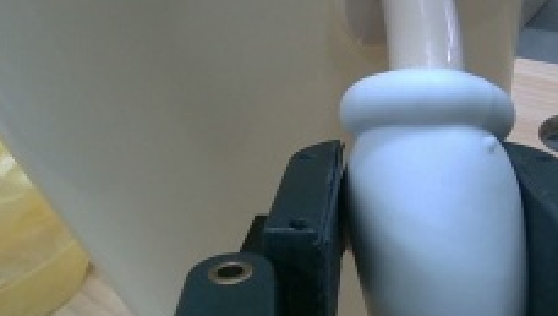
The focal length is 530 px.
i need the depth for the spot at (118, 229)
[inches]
5.6

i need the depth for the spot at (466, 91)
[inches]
3.4

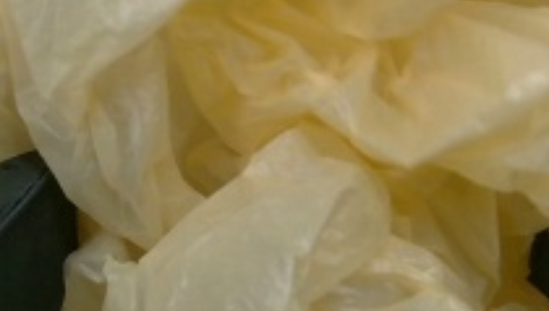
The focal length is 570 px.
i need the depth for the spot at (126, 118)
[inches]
3.2

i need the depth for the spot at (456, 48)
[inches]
3.3

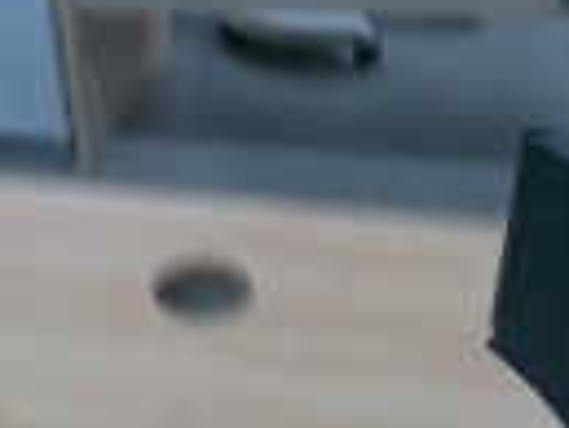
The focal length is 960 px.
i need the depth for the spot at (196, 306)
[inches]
18.7

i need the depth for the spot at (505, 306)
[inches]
4.2

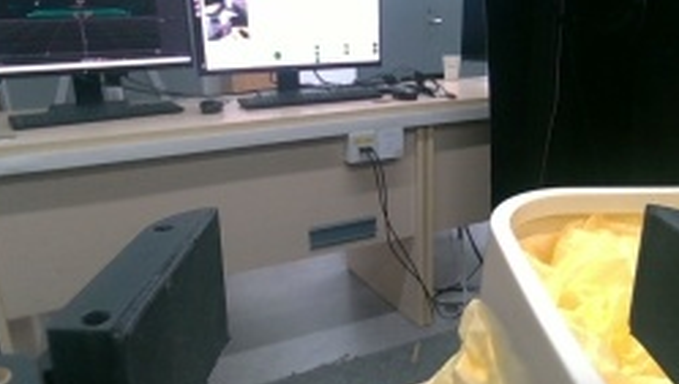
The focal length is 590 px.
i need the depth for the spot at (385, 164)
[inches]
67.1

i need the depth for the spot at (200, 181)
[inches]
59.5

